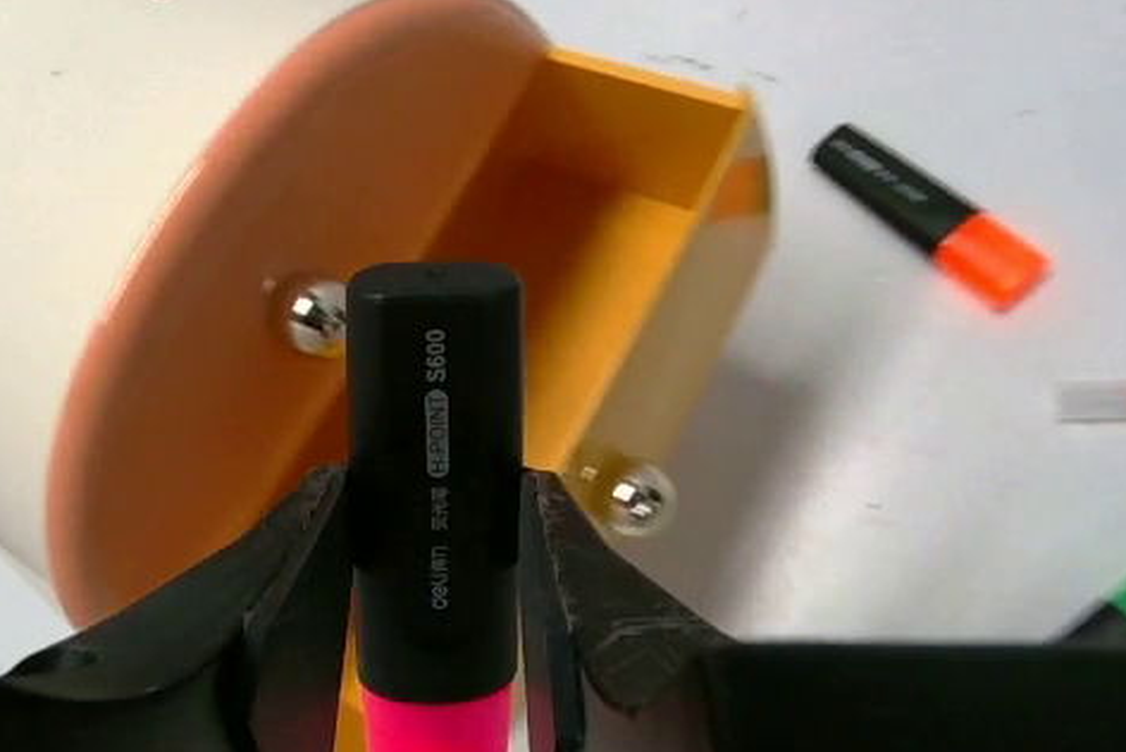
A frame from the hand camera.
What is the longest measurement of the orange-ended marker located at (969, 244)? Tell me briefly.
It comes to about 10.7 centimetres.
What does the orange-ended marker located at (969, 244) measure across? Tell me briefly.
About 2.5 centimetres, judging by the image.
I'm wondering how far the pink-ended black marker located at (432, 330) is from the orange-ended marker located at (969, 244). Tell me briefly.
Approximately 32.1 centimetres.
If you measured from the camera, would the orange-ended marker located at (969, 244) or the pink-ended black marker located at (432, 330) be closer? Tell me briefly.
Looks like the pink-ended black marker.
